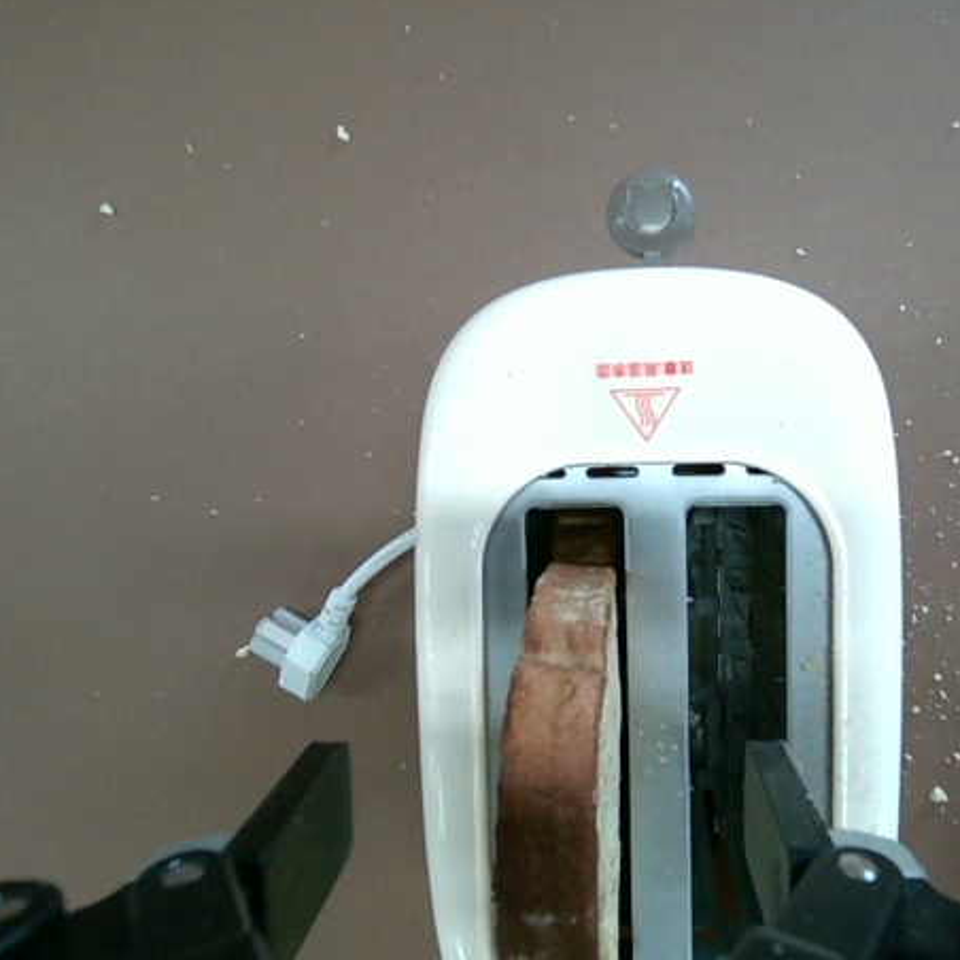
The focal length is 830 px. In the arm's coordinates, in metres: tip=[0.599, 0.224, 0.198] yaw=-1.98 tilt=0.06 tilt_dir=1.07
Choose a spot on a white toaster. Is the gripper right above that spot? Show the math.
White toaster: at (655, 602)
Where the gripper would land: (548, 770)
Gap right in the image: about 0.022 m
Gap up in the image: about 0.020 m
Image right, in the arm's axes = (cos(yaw), sin(yaw)) = (cos(-1.98), sin(-1.98)) = (-0.398, -0.917)
Image up, in the arm's axes = (-sin(yaw), cos(yaw)) = (0.917, -0.398)
Move = gap right * image right + gap up * image up = 0.022 * (-0.398, -0.917) + 0.020 * (0.917, -0.398) = (0.010, -0.028) m
Goal = tip + move = (0.599, 0.224) + (0.010, -0.028) = (0.609, 0.196) m
Distance to move = sqrt(0.010^2 + (-0.028)^2) = 0.030 m
Lined up (within 0.02 m)? 0.030 >= 0.02, so no
